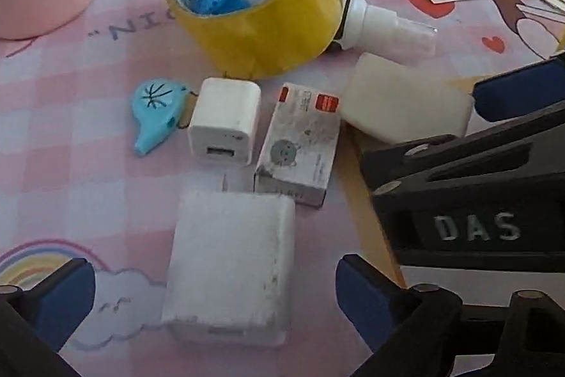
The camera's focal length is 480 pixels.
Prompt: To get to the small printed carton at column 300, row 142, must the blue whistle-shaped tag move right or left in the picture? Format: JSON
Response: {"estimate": "right"}

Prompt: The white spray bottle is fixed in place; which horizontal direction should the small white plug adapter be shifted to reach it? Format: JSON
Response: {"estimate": "right"}

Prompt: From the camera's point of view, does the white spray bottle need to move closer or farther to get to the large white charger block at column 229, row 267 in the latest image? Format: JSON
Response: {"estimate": "closer"}

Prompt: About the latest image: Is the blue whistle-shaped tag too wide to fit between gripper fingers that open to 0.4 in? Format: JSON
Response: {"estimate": true}

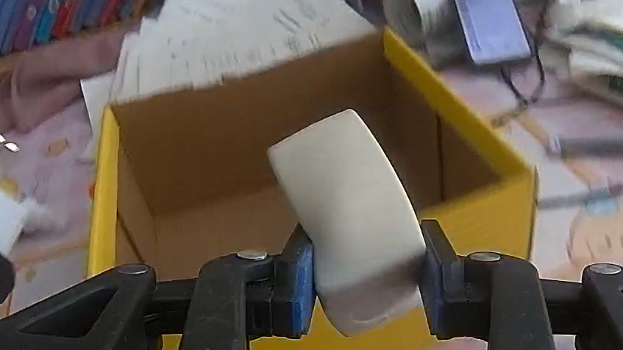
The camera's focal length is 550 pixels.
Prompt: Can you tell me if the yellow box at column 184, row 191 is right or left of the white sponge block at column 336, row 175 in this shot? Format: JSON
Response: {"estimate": "left"}

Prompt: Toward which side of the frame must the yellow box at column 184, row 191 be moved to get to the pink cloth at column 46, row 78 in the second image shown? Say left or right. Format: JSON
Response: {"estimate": "left"}

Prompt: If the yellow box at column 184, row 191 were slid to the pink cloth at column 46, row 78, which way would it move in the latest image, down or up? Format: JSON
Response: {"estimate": "up"}

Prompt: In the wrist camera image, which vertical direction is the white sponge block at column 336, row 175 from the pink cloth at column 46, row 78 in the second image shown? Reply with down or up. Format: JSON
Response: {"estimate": "down"}

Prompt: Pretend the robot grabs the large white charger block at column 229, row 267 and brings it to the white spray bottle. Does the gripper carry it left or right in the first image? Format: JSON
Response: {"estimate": "right"}

